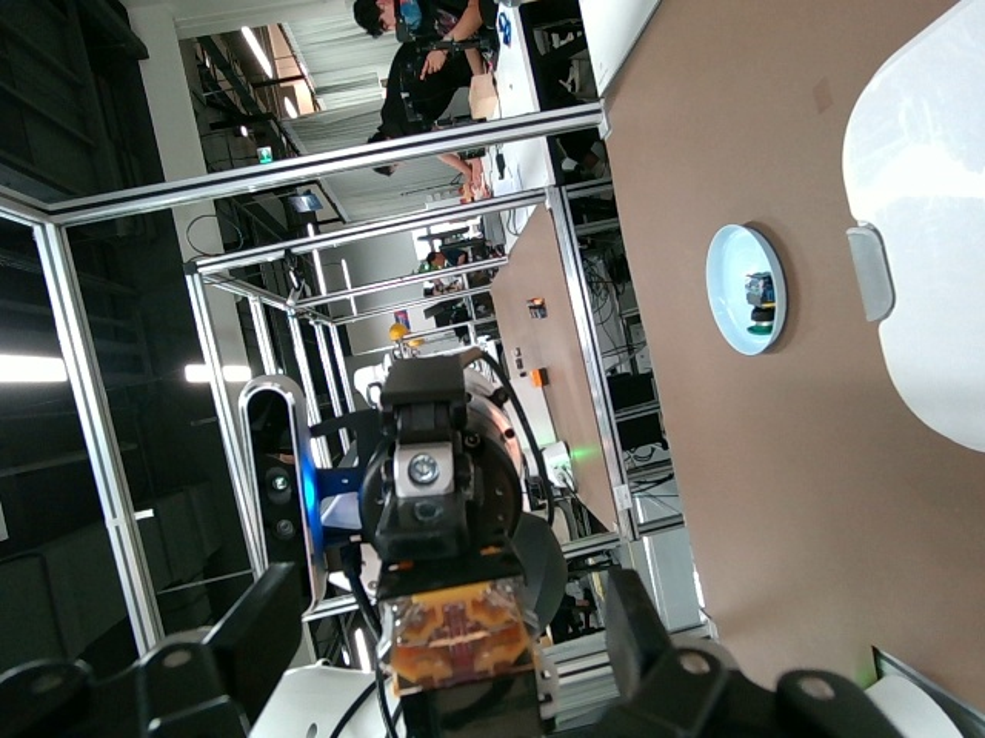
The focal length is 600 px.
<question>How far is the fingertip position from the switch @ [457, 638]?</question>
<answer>1 in</answer>
